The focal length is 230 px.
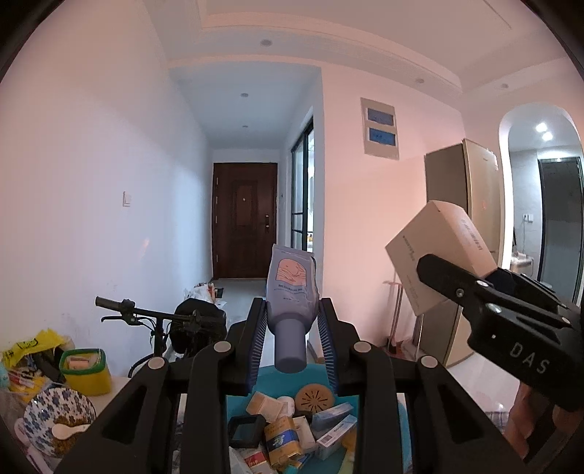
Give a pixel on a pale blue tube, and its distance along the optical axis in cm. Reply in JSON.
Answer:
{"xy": [292, 292], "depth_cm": 12.6}

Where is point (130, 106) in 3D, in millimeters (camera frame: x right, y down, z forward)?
(-932, -805, 847)

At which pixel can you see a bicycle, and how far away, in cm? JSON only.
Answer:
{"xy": [161, 325], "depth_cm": 63.9}

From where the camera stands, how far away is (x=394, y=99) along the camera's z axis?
1.48m

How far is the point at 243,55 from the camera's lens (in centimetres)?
126.5

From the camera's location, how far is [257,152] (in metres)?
3.86

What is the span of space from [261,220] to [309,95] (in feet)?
8.49

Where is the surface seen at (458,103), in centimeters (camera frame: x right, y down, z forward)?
(175.6, -150.5, 148.5)

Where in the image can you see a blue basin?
(400, 408)

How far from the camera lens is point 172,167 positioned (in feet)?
5.77

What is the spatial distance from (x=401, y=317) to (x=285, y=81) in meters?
2.35

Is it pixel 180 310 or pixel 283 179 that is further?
pixel 283 179

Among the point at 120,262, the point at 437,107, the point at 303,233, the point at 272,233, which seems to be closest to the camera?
the point at 120,262

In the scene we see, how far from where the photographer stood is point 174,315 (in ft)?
2.20

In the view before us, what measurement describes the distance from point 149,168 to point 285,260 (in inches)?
63.83

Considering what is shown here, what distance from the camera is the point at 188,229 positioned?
246.1 cm

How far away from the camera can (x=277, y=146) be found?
12.138ft

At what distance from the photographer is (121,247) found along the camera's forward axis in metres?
1.00

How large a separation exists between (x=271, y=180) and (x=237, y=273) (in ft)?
5.97

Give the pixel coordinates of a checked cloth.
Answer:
[495, 416]

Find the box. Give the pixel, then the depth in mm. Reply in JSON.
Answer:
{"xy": [438, 252], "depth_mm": 111}

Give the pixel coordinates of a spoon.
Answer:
(62, 431)

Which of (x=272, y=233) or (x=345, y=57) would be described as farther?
(x=272, y=233)
